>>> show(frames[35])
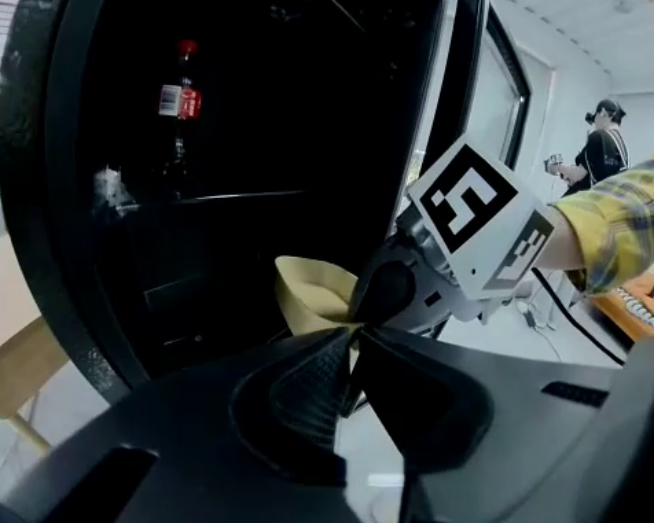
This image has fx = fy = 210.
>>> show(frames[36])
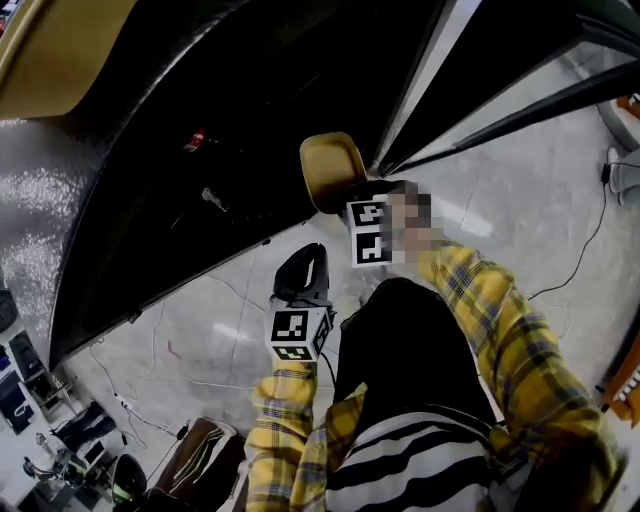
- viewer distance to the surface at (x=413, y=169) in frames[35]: 0.245m
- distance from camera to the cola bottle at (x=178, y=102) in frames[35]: 0.150m
